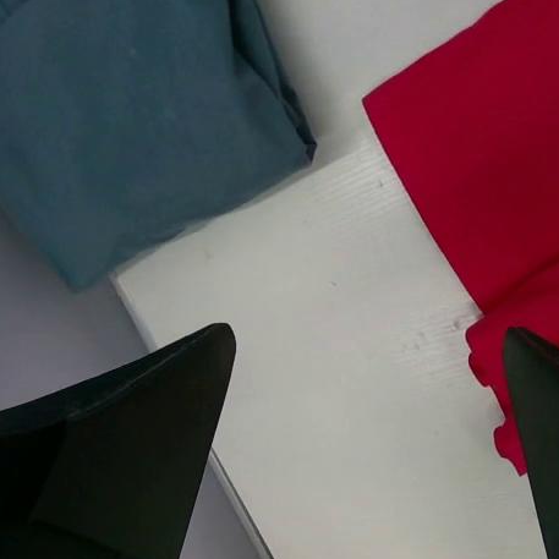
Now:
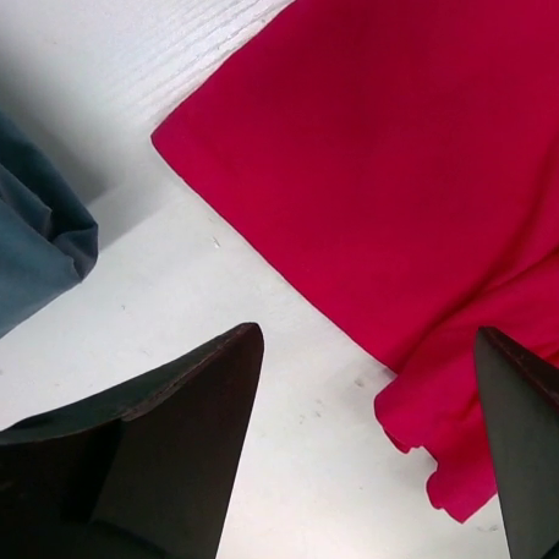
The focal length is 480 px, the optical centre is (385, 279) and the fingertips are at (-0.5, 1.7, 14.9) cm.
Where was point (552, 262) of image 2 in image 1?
out of view
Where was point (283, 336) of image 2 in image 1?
[408, 268]
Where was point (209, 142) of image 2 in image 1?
[397, 108]
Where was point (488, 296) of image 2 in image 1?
out of view
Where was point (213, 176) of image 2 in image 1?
[394, 131]
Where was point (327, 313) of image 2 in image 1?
[446, 254]
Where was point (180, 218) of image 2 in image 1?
[362, 161]
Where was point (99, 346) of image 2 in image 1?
[280, 250]
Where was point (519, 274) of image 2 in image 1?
out of view
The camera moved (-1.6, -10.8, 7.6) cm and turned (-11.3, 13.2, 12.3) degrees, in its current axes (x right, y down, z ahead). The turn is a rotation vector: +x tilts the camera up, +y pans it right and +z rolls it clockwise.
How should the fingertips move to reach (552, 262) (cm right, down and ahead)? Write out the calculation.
Match in image 1: out of view, so can't triangulate
Depth by eye ≈ 24.8 cm
Right of the camera = (x - centre x) · depth / focal length = (552 - 385) · 24.8 / 480 = 8.6 cm
Down from the camera = (y - centre y) · depth / focal length = (262 - 279) · 24.8 / 480 = -0.9 cm
Offset = (right, down, depth) - fingertips = (8.6, -0.9, 24.8) - (-0.5, 1.7, 14.9) = (9.1, -2.6, 9.9) cm
If I closed now, would that point be between the fingertips? no
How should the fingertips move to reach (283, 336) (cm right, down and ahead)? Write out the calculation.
Match in image 1: (408, 268)
Lens distortion: small
With the camera's turn undone = (408, 268) rotated by (11.3, -13.2, -12.3) degrees = (283, 178)
Shift in y = 178 - 336 = -158 px
Pixels from centre = 178 - 279 = -101 px
Depth = (focal length · move down - pixels from centre · move ahead) / shift = (480 · (-10.8) - (-101) · 7.6) / (-158) = (-5184 - (-767.6)) / (-158) = -4416.4 / (-158) = 28.0 cm
Right of the camera = (x - centre x) · depth / focal length = (283 - 385) · 28.0 / 480 = -6.0 cm
Down from the camera = (y - centre y) · depth / focal length = (336 - 279) · 28.0 / 480 = 3.3 cm
Offset = (right, down, depth) - fingertips = (-6.0, 3.3, 28.0) - (-0.5, 1.7, 14.9) = (-5.5, 1.6, 13.1) cm
If I closed now, would that point be between the fingertips? no
